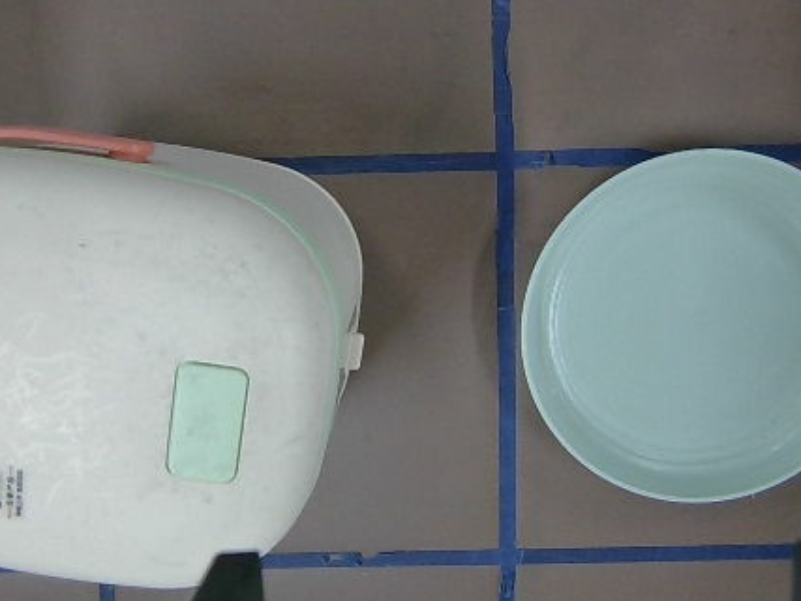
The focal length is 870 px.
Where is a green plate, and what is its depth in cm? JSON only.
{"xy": [706, 314], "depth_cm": 48.9}
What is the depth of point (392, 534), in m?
0.524
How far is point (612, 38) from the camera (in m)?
0.471
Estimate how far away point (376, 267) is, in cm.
49.4
